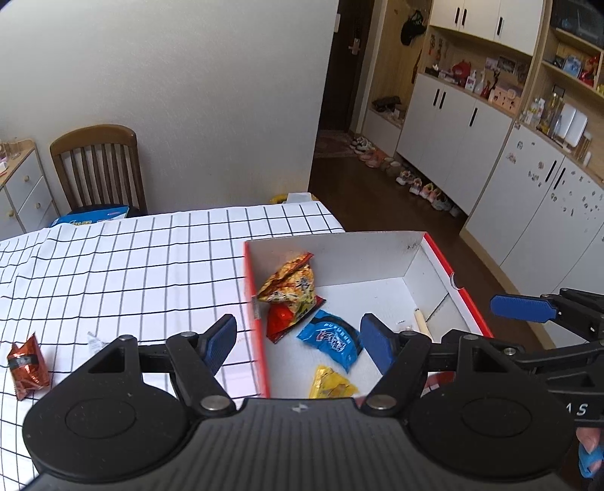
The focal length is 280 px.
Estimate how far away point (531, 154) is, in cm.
106.1
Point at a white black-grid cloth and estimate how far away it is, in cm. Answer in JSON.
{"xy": [151, 278], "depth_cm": 37.7}
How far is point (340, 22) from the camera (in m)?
1.869
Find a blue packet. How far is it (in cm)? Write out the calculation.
Pixel: (328, 333)
Edges: (324, 352), (345, 321)
Size in the image = sqrt((345 - 324)**2 + (352 - 321)**2) = 37 px
Real size ~ 4.5 cm
Depth = focal length * real size / size in the image = 280 * 4.5 / 37 = 34.1 cm
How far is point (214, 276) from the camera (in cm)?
39.9
